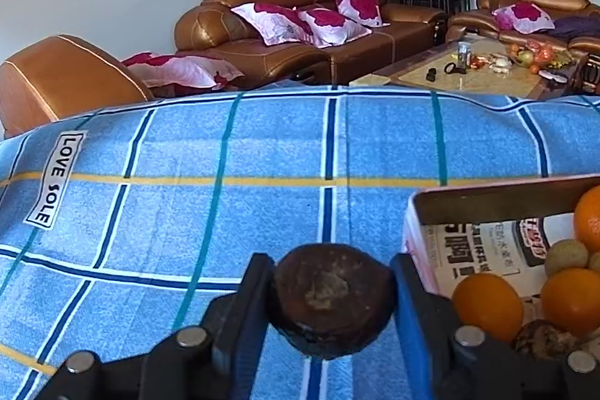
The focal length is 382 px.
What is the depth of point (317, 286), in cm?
10.0
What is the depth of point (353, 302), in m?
0.097
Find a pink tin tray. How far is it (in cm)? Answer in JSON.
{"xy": [529, 188], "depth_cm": 21.3}
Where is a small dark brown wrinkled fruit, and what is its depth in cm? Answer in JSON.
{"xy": [334, 303], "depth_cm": 9.6}
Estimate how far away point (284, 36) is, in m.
2.047
